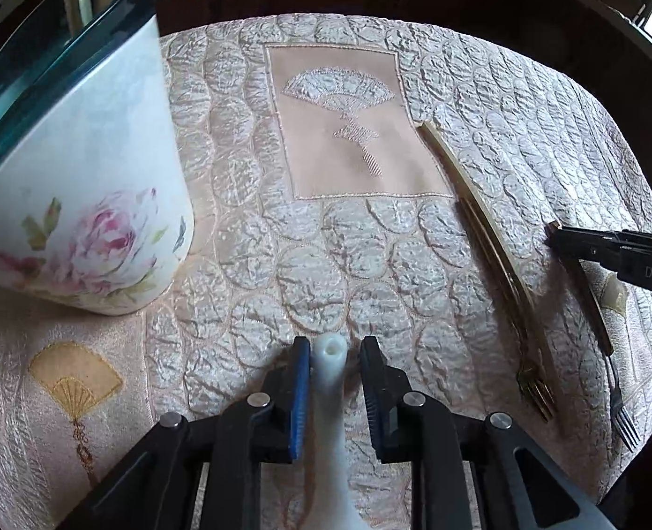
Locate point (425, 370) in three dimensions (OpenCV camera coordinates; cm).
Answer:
(4.6, 4.9, 12.2)

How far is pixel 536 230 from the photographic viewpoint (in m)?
0.164

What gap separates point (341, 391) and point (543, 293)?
13.8 cm

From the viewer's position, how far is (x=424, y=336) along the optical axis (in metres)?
0.128

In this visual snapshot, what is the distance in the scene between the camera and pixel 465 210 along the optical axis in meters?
0.162

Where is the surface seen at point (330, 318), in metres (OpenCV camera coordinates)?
(0.002, 0.024, 0.128)

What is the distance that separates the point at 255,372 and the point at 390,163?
140 millimetres

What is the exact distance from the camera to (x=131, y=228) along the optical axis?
3.23 inches

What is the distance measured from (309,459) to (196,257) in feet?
0.360

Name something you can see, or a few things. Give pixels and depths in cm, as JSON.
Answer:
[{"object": "brass-coloured fork", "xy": [528, 363], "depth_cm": 12.5}, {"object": "pale chopstick", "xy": [474, 199], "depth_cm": 16.2}, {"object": "bench", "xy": [497, 105], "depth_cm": 20.1}, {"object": "white ceramic spoon handle", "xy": [331, 363], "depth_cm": 11.3}]

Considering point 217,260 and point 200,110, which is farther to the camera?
point 200,110

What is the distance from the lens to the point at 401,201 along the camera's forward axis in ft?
0.521

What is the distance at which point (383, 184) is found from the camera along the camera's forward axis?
162mm

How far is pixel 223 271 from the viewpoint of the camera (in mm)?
134

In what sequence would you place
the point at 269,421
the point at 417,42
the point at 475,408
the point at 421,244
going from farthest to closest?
the point at 417,42 → the point at 421,244 → the point at 475,408 → the point at 269,421

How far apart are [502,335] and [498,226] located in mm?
71

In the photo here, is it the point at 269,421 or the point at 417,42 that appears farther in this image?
the point at 417,42

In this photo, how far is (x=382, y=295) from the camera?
0.442ft
